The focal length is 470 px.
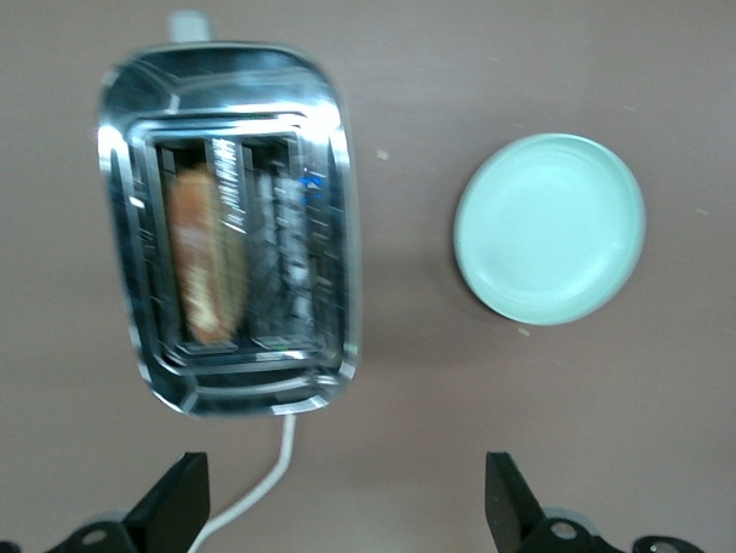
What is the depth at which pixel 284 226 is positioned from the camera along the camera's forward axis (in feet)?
1.048

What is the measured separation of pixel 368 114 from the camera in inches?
18.41

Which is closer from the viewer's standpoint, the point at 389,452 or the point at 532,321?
the point at 532,321

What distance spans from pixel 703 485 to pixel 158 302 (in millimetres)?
695

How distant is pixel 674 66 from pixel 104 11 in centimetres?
55.8

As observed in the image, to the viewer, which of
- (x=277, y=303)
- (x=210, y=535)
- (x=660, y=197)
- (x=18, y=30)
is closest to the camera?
(x=277, y=303)

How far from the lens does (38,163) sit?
0.455 metres

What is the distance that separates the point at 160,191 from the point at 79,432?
1.210 ft

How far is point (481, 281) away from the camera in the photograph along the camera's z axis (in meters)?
0.499

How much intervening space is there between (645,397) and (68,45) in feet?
2.370

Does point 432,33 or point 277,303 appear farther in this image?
point 432,33

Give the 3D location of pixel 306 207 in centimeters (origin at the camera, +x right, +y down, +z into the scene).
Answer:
(-4.0, -4.4, 30.6)

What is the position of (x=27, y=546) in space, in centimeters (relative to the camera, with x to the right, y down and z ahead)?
(-39.4, 31.2, 54.5)

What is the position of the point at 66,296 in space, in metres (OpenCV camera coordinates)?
(-0.309, 0.021, 0.484)

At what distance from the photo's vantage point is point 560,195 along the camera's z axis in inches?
19.33

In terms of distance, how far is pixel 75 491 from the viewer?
1.750ft

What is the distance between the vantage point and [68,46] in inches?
17.15

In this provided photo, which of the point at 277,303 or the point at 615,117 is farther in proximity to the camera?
the point at 615,117

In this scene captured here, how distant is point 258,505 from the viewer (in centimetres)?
55.5

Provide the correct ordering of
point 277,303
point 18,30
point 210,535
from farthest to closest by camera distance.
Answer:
point 210,535, point 18,30, point 277,303

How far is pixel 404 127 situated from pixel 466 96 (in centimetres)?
7.0

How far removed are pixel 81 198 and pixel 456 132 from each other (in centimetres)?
37.7

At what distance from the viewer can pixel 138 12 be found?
0.433 metres
